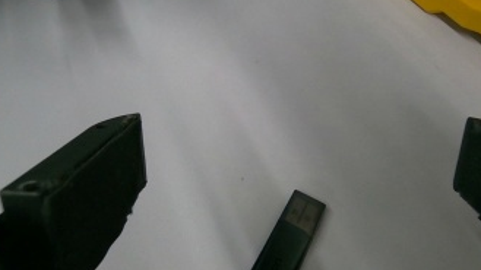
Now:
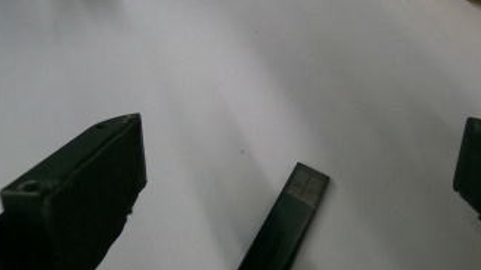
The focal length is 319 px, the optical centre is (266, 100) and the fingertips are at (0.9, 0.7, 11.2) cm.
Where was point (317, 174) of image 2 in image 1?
[314, 201]
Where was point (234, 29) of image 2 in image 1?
[235, 59]
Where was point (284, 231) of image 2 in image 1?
[282, 257]
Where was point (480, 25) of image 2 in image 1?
[469, 55]
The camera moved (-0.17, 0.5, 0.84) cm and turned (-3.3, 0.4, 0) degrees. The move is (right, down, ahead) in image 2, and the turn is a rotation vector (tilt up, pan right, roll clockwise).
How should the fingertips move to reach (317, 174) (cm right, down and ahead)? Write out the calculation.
Match in image 1: (314, 201)
Lens distortion: small
With the camera's turn undone = (314, 201) rotated by (3.3, -0.4, 0) degrees = (311, 181)
Shift in y = 181 - 174 = 7 px, too small to triangulate
Depth by eye: about 13.7 cm
Right of the camera = (x - centre x) * depth / focal length = (317 - 266) * 13.7 / 319 = 2.2 cm
Down from the camera = (y - centre y) * depth / focal length = (174 - 100) * 13.7 / 319 = 3.2 cm
From the fingertips = (right, down, depth) - fingertips = (2.2, 3.2, 13.7) - (0.9, 0.7, 11.2) = (1.3, 2.5, 2.5) cm
If I closed now, would that point be between the fingertips? no
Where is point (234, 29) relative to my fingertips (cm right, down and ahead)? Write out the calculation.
Match in image 1: (235, 59)
Lens distortion: small
With the camera's turn undone = (235, 59) rotated by (3.3, -0.4, 0) degrees = (232, 40)
Shift in y = 40 - 29 = 11 px
Pixels from centre = 40 - 100 = -60 px
Depth = (focal length * move down - pixels from centre * move ahead) / shift = (319 * 0.5 - (-60) * 0.84) / 11 = (159.5 - (-50.4)) / 11 = 209.9 / 11 = 19.1 cm
Right of the camera = (x - centre x) * depth / focal length = (234 - 266) * 19.1 / 319 = -1.9 cm
Down from the camera = (y - centre y) * depth / focal length = (29 - 100) * 19.1 / 319 = -4.3 cm
From the fingertips = (right, down, depth) - fingertips = (-1.9, -4.3, 19.1) - (0.9, 0.7, 11.2) = (-2.8, -5.0, 7.9) cm
If I closed now, would that point be between the fingertips? no
